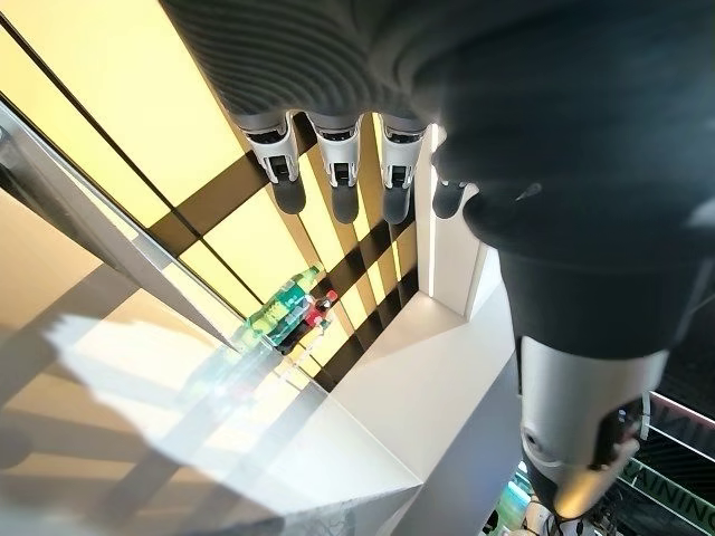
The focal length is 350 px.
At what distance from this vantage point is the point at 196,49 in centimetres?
7.5

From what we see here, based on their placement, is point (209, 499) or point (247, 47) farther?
point (209, 499)

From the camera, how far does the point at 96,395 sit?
11.1cm

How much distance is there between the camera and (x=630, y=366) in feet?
0.233

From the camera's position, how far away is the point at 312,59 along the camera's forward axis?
68mm

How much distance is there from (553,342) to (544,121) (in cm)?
4.6

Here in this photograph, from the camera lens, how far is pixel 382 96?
0.250 feet

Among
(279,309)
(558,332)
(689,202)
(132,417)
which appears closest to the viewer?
(689,202)

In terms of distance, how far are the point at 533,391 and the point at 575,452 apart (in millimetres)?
21

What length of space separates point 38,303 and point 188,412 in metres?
0.069

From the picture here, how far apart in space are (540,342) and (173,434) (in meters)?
0.131

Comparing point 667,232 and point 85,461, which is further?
point 85,461

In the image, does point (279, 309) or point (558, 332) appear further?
point (279, 309)

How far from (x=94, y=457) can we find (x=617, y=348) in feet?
0.416

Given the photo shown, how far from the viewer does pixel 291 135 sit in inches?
4.98

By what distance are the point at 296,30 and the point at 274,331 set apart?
0.766 metres

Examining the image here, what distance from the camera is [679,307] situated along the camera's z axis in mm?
62

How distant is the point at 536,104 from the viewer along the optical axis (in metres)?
0.050

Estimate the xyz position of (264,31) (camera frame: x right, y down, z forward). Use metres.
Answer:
(-0.019, -0.048, 0.065)

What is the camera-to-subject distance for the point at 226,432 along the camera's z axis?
174 mm

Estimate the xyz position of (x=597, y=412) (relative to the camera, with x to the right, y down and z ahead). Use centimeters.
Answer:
(5.3, 2.9, 8.1)

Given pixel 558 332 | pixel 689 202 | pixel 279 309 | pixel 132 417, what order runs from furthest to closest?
1. pixel 279 309
2. pixel 132 417
3. pixel 558 332
4. pixel 689 202

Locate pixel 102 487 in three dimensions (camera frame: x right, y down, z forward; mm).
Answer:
(-65, 49, 87)
